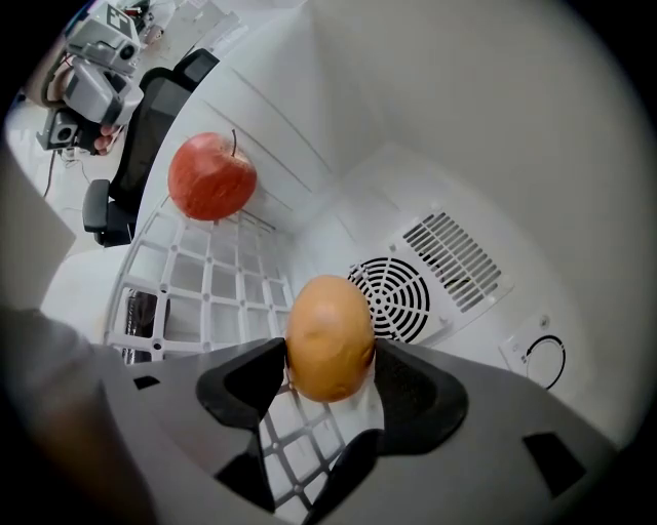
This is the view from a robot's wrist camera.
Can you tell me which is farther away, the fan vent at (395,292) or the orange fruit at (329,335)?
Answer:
the fan vent
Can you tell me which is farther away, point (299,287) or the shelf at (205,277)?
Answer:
point (299,287)
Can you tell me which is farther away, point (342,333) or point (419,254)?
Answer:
point (419,254)
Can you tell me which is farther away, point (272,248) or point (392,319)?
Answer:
point (272,248)
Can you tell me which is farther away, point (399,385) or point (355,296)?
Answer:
point (355,296)
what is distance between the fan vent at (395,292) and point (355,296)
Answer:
0.047 m
